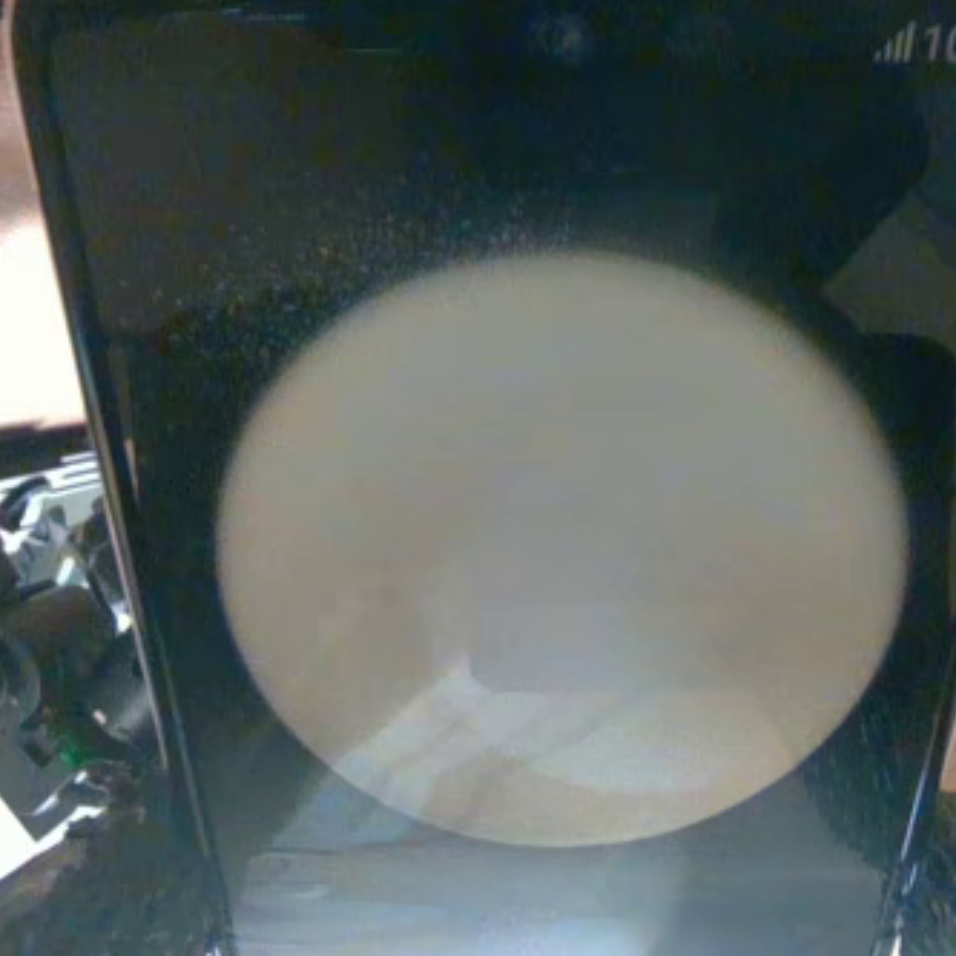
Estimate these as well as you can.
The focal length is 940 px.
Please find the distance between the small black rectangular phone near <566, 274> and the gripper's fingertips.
5.7 centimeters

